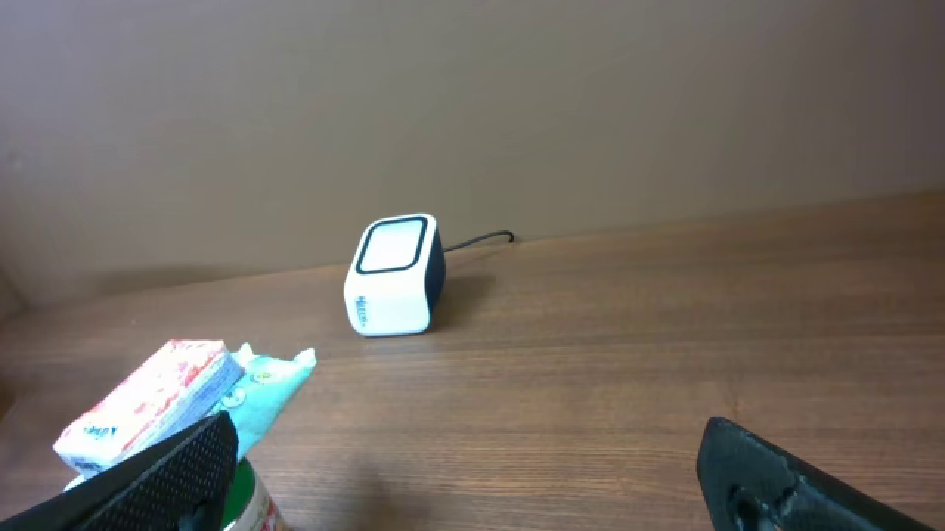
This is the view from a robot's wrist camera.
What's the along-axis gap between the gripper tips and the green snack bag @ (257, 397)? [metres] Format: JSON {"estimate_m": 0.133}
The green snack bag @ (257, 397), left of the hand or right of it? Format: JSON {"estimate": "left"}
